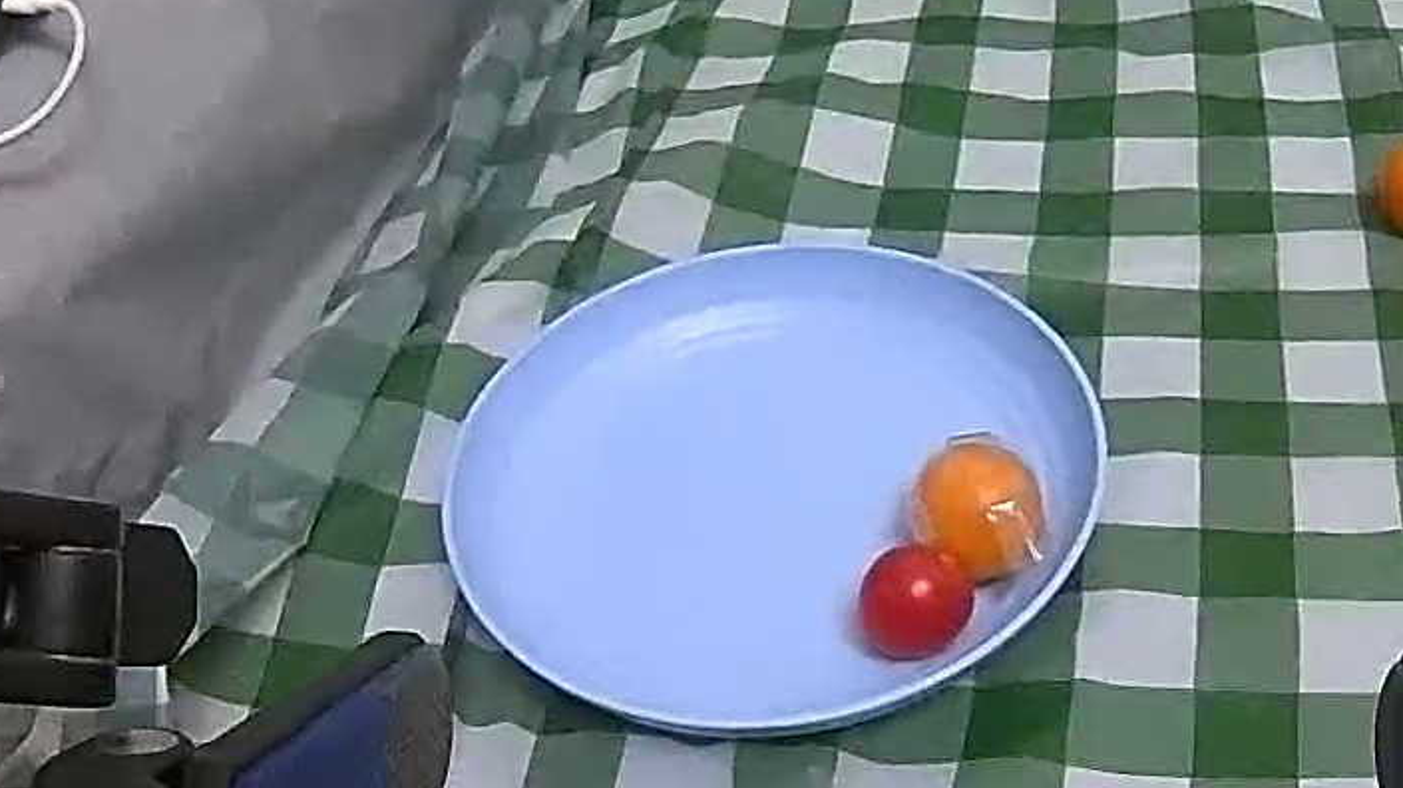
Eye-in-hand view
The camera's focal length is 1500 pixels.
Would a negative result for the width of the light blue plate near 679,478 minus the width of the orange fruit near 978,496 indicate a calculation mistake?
yes
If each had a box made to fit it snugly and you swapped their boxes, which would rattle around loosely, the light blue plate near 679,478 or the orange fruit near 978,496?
the orange fruit
